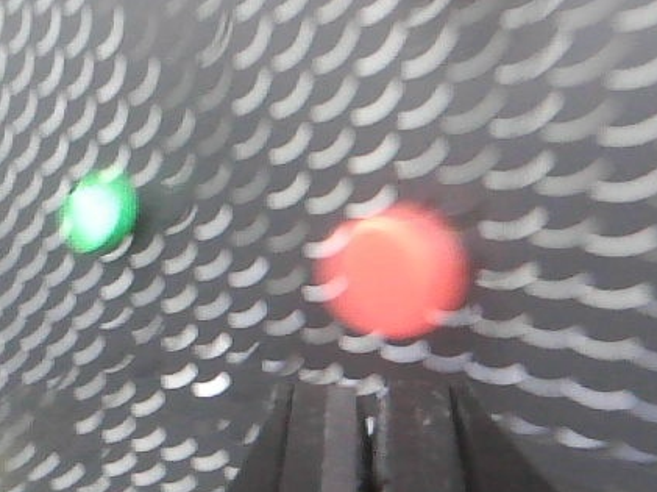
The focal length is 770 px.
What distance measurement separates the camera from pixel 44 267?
1.132ft

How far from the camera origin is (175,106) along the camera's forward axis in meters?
0.29

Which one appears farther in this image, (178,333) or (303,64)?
(178,333)

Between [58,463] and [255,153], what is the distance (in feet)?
0.60

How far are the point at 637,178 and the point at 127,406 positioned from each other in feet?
0.74

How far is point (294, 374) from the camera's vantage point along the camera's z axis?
11.37 inches

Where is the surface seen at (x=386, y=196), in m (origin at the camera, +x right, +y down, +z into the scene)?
(0.019, -0.017, 0.258)

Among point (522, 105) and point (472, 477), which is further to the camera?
point (522, 105)

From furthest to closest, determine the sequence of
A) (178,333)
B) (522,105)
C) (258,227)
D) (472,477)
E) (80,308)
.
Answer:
(80,308) > (178,333) > (258,227) > (522,105) > (472,477)

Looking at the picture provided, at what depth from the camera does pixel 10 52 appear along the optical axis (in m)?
0.33

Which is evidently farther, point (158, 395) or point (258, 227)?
point (158, 395)

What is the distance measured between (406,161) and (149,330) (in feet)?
0.44

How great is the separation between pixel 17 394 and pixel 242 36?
20.4 cm

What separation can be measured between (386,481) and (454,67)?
17.6 cm

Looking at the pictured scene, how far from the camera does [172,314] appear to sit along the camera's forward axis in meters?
0.31

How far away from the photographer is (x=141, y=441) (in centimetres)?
33.3

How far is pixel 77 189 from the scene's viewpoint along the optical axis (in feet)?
1.00

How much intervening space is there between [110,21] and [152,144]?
0.05 meters

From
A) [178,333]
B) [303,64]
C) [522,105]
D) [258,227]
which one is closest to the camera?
[522,105]

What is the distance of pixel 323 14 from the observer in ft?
0.84

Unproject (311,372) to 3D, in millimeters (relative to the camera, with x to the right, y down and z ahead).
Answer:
(-6, 46, 285)

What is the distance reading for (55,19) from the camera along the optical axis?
317 millimetres

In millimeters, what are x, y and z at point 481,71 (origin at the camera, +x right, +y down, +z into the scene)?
(47, -54, 236)
